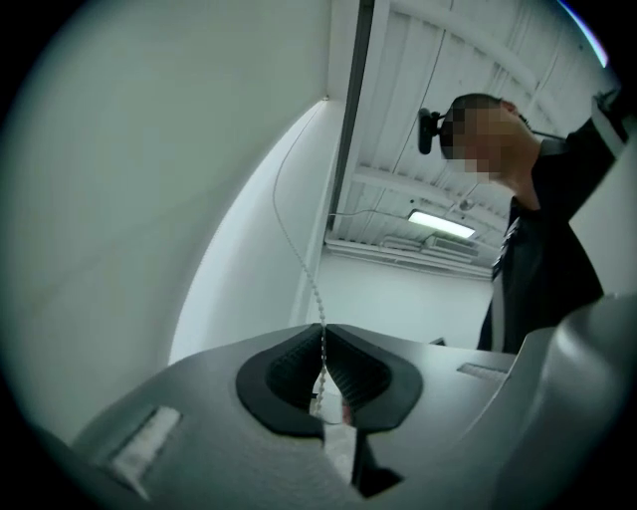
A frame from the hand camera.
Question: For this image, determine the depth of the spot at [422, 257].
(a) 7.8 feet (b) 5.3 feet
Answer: (a)

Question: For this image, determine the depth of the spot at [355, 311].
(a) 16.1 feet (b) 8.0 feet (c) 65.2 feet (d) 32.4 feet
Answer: (b)

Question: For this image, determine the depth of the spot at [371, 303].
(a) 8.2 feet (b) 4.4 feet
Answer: (a)

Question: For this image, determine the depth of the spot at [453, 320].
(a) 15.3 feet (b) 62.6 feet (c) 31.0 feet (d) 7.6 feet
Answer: (d)

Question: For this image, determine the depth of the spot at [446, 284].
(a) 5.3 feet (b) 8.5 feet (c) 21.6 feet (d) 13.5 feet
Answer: (b)

